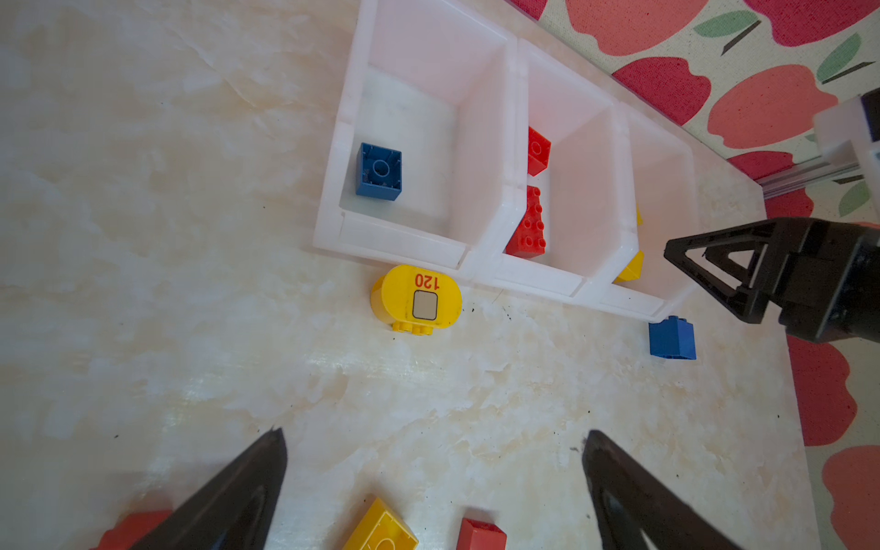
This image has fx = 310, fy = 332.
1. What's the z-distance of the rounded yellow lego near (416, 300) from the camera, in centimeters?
21.9 cm
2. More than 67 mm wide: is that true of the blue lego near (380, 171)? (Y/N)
N
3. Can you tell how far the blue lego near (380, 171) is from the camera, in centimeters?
24.5 cm
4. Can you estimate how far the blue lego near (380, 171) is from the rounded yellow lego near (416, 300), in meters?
0.102 m
